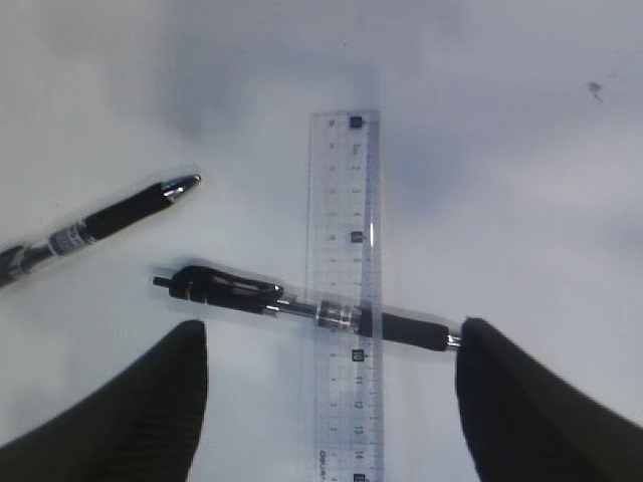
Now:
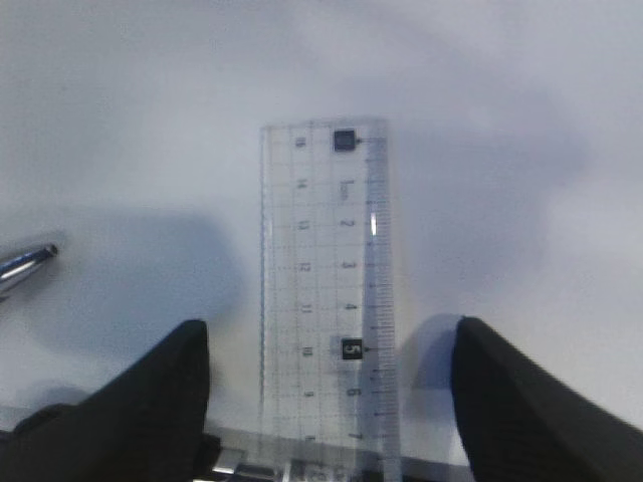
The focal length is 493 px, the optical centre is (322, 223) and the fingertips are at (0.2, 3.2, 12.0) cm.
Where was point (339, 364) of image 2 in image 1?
[349, 245]
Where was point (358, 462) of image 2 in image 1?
[359, 302]
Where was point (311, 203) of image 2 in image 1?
[336, 156]
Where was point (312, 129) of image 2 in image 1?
[338, 115]
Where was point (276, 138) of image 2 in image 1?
[319, 120]
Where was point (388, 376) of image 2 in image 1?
[376, 252]
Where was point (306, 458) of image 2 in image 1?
[330, 297]
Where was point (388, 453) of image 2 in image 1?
[375, 295]
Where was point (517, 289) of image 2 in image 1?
[446, 208]
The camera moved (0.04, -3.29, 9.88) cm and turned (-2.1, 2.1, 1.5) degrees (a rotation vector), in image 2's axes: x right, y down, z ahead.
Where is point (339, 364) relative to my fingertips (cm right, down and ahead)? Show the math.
Same point in image 1: (349, 245)
Lens distortion: small
With the camera's turn undone = (349, 245) rotated by (2.1, -2.1, -1.5) degrees = (331, 226)
Shift in y = 226 - 364 = -138 px
Pixels from centre = 226 - 223 = 3 px
Depth = (focal length * move down - pixels from centre * move ahead) / shift = (493 * (-3.29) - 3 * 9.88) / (-138) = (-1621.97 - 29.64) / (-138) = -1651.61 / (-138) = 12.0 cm
Right of the camera = (x - centre x) * depth / focal length = (339 - 322) * 12.0 / 493 = 0.4 cm
Down from the camera = (y - centre y) * depth / focal length = (364 - 223) * 12.0 / 493 = 3.4 cm
From the fingertips = (right, down, depth) - fingertips = (0.4, 3.4, 12.0) - (0.2, 3.2, 12.0) = (0.2, 0.2, 0.0) cm
If I closed now, would that point be between the fingertips? yes
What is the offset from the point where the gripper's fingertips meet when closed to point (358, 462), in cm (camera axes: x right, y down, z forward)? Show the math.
Same point in image 1: (359, 302)
Lens distortion: small
With the camera's turn undone = (359, 302) rotated by (2.1, -2.1, -1.5) degrees = (343, 283)
Shift in y = 283 - 462 = -179 px
Pixels from centre = 283 - 223 = 60 px
Depth = (focal length * move down - pixels from centre * move ahead) / shift = (493 * (-3.29) - 60 * 9.88) / (-179) = (-1621.97 - 592.8) / (-179) = -2214.77 / (-179) = 12.4 cm
Right of the camera = (x - centre x) * depth / focal length = (358 - 322) * 12.4 / 493 = 0.9 cm
Down from the camera = (y - centre y) * depth / focal length = (462 - 223) * 12.4 / 493 = 6.0 cm
From the fingertips = (right, down, depth) - fingertips = (0.9, 6.0, 12.4) - (0.2, 3.2, 12.0) = (0.7, 2.8, 0.4) cm
If I closed now, would that point be between the fingertips? no
